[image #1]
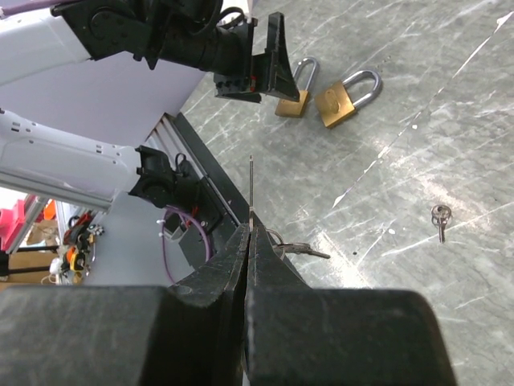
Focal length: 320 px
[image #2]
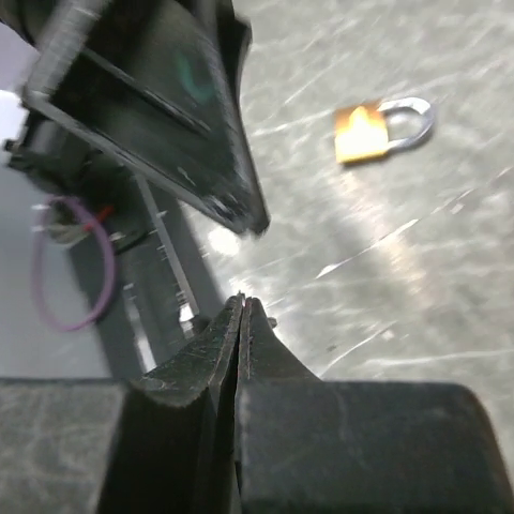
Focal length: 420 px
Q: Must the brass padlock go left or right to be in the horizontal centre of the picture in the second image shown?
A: Left
